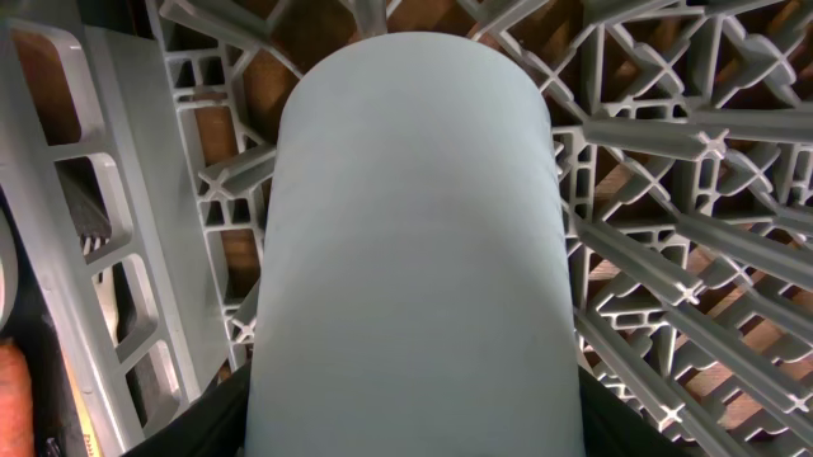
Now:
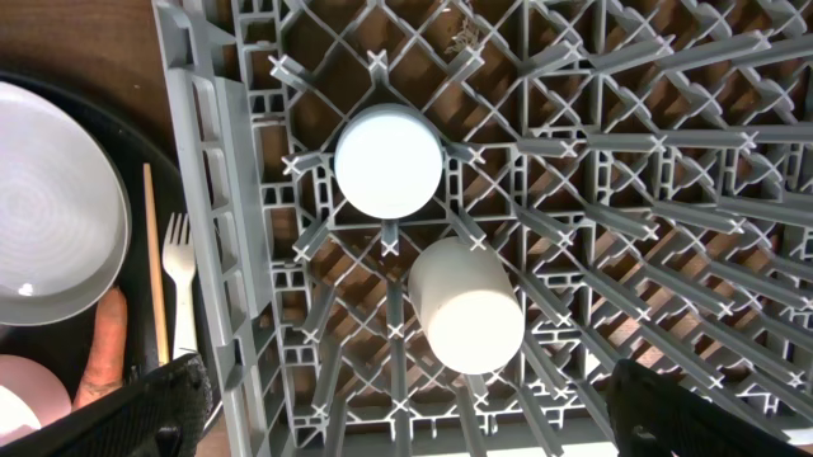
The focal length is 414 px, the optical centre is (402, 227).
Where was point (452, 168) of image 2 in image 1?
hidden
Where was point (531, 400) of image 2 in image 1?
out of view
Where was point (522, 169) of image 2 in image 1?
[589, 165]
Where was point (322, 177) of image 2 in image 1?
hidden
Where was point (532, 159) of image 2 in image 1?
[604, 150]
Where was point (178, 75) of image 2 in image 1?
out of view
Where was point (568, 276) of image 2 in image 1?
[645, 313]
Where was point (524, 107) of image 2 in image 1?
[596, 70]
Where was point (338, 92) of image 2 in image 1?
[306, 49]
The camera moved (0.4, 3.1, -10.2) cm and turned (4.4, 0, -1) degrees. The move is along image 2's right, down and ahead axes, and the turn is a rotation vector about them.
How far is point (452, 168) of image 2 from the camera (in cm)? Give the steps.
Match in image 1: hidden, so can't triangulate
Estimated depth ~ 31.6 cm
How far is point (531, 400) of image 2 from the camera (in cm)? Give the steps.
Match in image 1: out of view, so can't triangulate
Estimated depth ~ 34.0 cm
